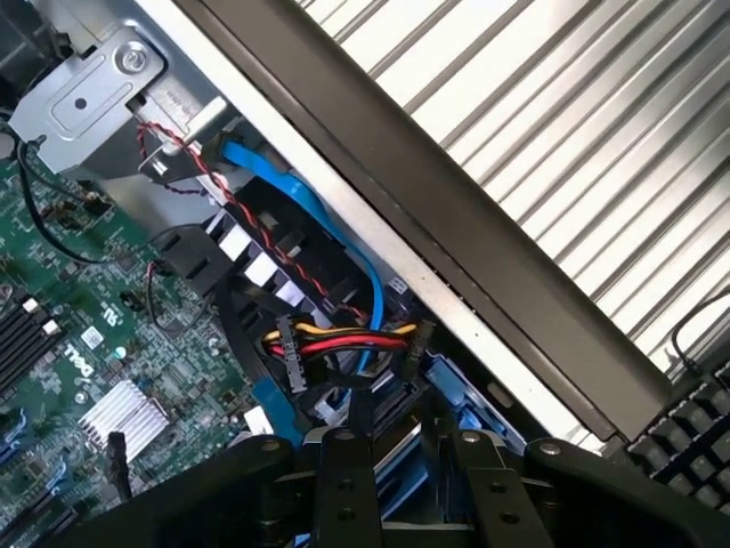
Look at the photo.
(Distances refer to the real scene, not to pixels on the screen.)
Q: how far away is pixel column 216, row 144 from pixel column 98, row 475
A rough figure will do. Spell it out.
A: two hundred fifty-six millimetres
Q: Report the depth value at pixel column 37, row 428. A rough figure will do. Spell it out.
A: three hundred thirteen millimetres
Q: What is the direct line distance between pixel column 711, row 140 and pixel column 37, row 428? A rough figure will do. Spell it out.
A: five hundred fifty-one millimetres
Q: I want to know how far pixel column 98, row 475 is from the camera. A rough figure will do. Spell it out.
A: three hundred eleven millimetres
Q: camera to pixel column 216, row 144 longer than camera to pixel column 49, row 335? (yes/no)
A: no
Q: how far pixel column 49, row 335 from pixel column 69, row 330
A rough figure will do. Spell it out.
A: fifteen millimetres
